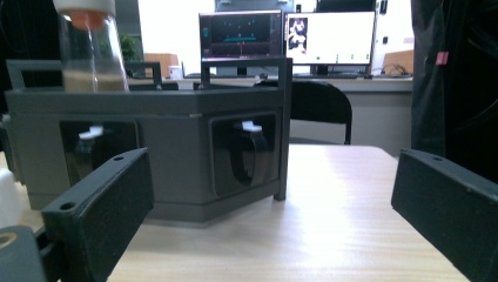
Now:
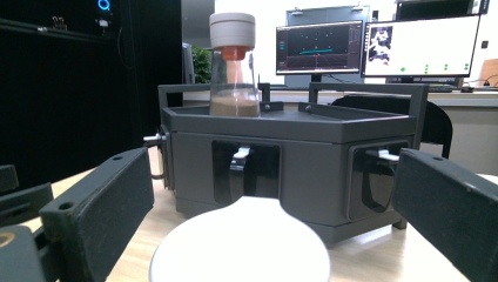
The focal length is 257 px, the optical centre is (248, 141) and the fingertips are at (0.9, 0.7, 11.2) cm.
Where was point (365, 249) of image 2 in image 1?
[240, 224]
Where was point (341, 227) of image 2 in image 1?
[210, 204]
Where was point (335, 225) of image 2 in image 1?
[202, 203]
